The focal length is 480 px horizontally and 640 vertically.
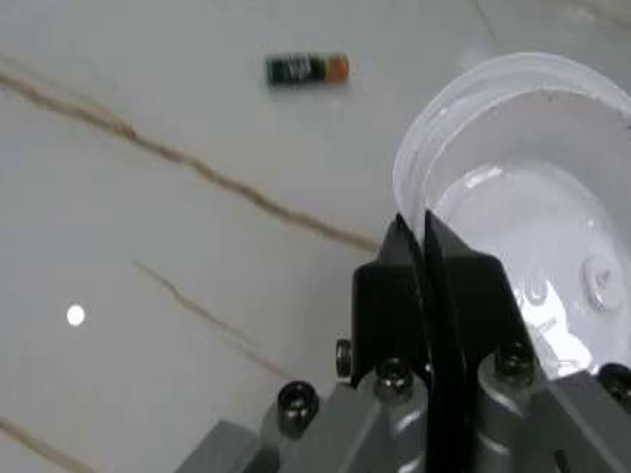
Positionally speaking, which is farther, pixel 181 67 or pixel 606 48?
pixel 606 48

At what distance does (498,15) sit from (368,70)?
0.422 feet

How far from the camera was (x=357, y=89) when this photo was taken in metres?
0.244

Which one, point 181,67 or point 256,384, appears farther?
point 181,67

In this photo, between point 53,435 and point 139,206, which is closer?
point 53,435

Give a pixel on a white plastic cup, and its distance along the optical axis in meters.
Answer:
(602, 253), 0.155 meters

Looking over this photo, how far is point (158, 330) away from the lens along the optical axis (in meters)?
0.156

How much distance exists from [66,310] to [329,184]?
0.333ft

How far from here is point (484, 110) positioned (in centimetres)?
15.5

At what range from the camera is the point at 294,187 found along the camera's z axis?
0.652ft

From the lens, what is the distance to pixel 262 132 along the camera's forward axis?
216 millimetres

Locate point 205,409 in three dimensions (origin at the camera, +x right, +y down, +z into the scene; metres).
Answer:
(-0.032, 0.038, 0.143)

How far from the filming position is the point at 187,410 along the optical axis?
0.467 ft

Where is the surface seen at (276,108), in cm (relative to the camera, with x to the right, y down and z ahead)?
(-1.8, -4.5, 22.6)

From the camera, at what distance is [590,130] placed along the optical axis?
0.153 meters

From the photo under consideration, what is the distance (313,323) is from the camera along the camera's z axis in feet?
0.536

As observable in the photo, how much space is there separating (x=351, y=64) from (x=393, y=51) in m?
0.031
